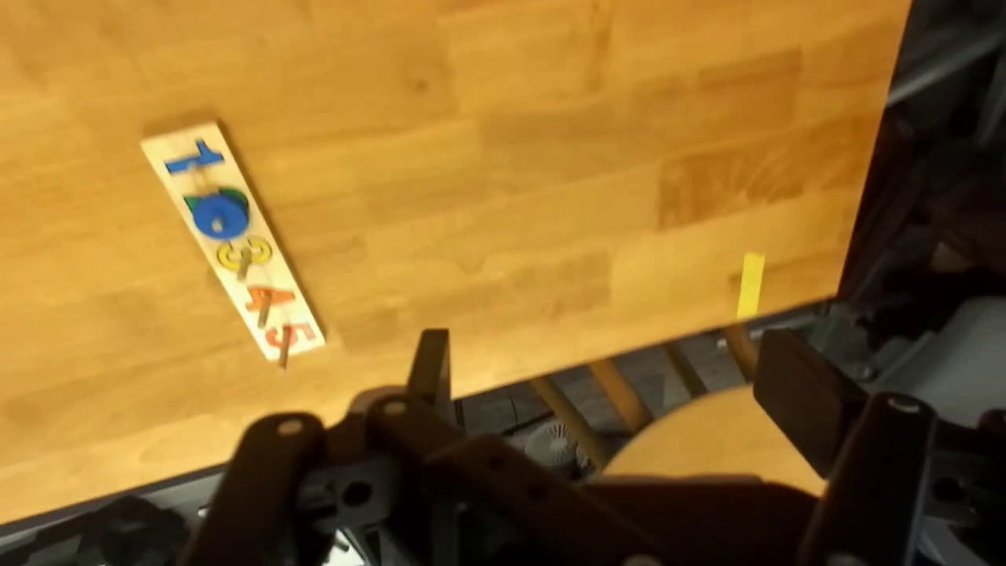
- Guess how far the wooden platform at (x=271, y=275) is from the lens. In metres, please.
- Roughly 0.479 metres.
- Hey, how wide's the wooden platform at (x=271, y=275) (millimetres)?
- Roughly 59 millimetres.
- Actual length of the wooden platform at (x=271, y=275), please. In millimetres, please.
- Roughly 213 millimetres.
